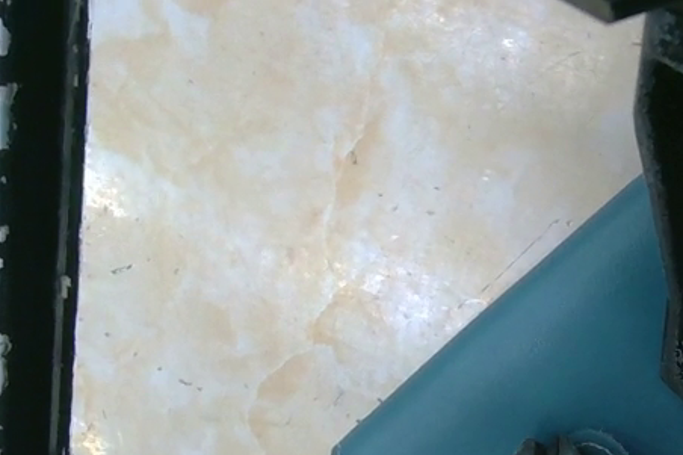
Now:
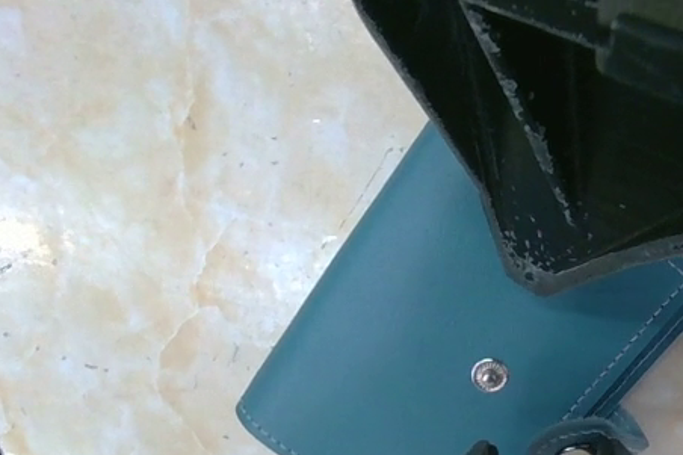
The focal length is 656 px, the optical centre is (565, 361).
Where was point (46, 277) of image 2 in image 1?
[163, 284]
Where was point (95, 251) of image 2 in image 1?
[220, 268]
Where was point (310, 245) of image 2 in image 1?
[446, 303]
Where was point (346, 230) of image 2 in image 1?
[491, 295]
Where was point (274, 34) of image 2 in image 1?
[463, 84]
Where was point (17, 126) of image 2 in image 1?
[175, 130]
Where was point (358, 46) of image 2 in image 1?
[549, 111]
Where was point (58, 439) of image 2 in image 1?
[131, 448]
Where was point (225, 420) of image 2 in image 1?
out of view
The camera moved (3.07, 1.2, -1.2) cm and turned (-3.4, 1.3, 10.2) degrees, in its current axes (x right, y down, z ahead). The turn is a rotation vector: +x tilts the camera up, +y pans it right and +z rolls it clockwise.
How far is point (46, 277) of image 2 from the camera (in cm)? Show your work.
In image 1: (163, 284)
Lens distortion: too large to triangulate
Estimated depth ≈ 17.2 cm
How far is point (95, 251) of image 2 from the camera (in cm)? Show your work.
In image 1: (220, 268)
Lens distortion: too large to triangulate
Estimated depth ≈ 16.9 cm
